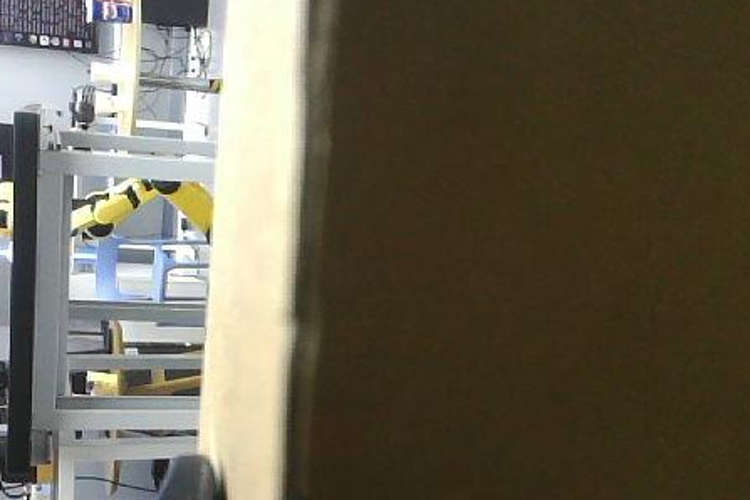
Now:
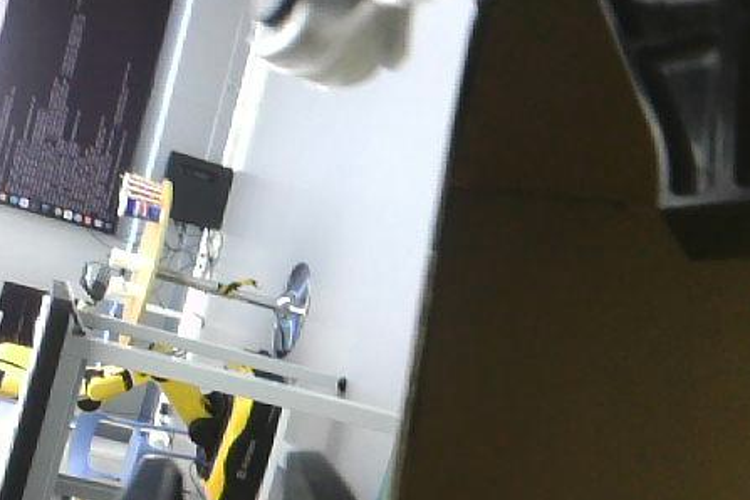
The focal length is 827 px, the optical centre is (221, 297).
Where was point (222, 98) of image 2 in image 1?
out of view
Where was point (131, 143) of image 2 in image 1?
out of view
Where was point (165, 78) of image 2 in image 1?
out of view
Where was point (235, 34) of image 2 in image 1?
out of view
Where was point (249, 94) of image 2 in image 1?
out of view
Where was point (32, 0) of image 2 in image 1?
out of view
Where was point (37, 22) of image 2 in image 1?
out of view
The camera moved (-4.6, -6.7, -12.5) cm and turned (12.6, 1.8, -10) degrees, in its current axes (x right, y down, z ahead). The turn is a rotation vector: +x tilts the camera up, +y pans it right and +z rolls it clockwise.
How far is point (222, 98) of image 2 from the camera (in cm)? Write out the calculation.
In image 1: out of view, so can't triangulate
Estimated depth: about 527.3 cm
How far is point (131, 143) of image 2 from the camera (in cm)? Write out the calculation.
In image 1: out of view, so can't triangulate
Estimated depth: about 525.2 cm
